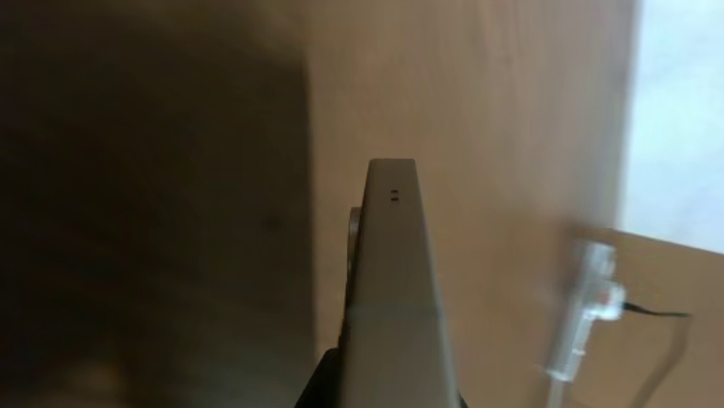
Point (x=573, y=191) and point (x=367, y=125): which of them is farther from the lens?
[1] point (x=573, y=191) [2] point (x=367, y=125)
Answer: [1]
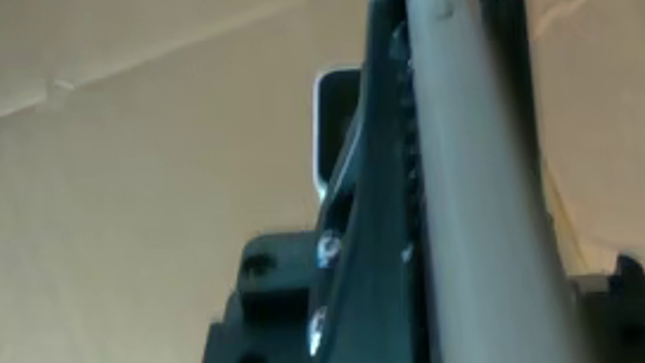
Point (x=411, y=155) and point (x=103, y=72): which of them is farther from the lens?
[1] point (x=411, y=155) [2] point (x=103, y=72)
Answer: [2]
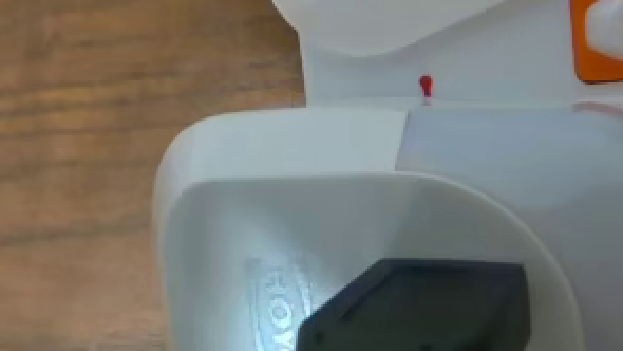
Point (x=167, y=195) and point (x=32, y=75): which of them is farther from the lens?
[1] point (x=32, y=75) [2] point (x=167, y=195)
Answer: [1]
